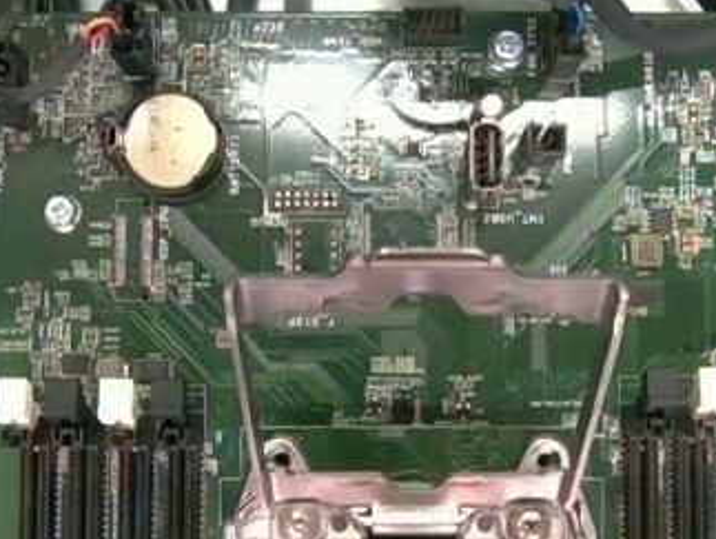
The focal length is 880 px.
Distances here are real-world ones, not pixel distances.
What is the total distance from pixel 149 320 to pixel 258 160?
0.134 feet

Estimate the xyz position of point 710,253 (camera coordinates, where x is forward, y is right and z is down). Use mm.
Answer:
(186, 75, -3)

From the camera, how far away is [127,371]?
18.5cm

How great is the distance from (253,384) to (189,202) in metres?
0.041

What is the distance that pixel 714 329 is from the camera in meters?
0.183

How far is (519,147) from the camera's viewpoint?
18.8 cm

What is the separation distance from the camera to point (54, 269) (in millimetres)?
189

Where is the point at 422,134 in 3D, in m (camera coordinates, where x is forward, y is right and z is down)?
(0.191, 0.014, -0.028)

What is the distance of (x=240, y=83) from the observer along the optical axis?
194 millimetres

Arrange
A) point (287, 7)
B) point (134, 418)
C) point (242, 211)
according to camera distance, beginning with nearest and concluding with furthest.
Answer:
point (134, 418) < point (242, 211) < point (287, 7)

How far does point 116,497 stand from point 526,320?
0.093 m

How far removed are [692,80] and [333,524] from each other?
12.1 centimetres

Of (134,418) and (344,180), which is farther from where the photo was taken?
(344,180)

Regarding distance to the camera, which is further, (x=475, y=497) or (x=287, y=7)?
(x=287, y=7)

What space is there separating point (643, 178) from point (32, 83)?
133 millimetres

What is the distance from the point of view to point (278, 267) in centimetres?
18.8

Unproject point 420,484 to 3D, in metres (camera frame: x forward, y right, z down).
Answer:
(0.179, 0.013, 0.045)

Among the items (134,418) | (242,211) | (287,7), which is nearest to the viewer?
(134,418)

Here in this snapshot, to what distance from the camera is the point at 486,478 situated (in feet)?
0.582

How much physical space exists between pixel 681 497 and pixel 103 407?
11.7 cm

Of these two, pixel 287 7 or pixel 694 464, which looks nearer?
pixel 694 464

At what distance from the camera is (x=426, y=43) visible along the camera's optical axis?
0.193m

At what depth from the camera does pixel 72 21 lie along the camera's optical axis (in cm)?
19.7
